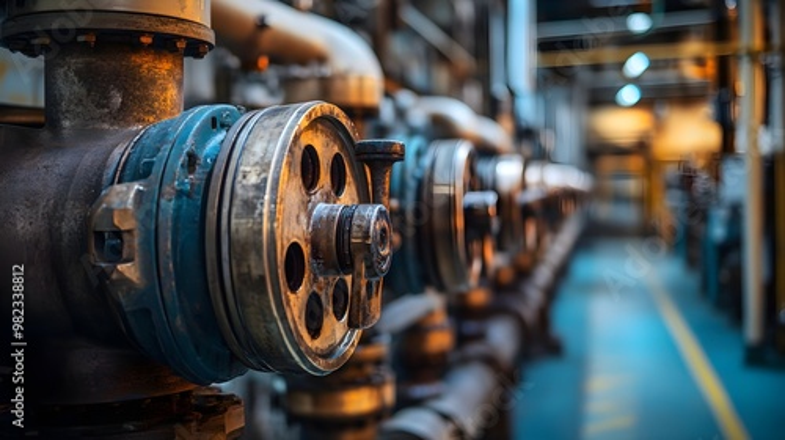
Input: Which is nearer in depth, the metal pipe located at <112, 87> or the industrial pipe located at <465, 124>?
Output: The metal pipe.
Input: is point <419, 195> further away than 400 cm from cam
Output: No
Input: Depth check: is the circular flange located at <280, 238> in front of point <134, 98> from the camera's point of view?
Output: Yes
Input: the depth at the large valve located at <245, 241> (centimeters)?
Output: About 130.0 cm from the camera.
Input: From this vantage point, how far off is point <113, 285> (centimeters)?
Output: I'd say 132.5 cm.
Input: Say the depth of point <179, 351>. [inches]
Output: The depth is 53.8 in.
